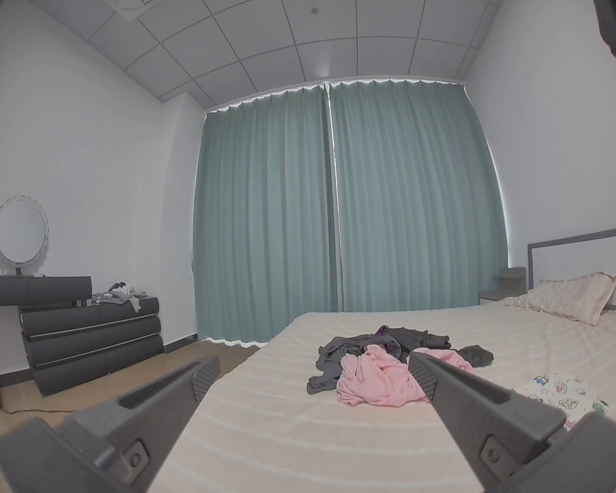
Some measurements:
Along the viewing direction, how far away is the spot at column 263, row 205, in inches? ~78.1in.
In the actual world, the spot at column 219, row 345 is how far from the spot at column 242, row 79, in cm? ~294.0cm.
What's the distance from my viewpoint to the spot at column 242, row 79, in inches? ~74.4in.
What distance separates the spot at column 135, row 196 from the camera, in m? ~1.714m.
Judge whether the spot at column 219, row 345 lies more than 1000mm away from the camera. Yes.
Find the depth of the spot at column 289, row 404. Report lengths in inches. ~16.7in.
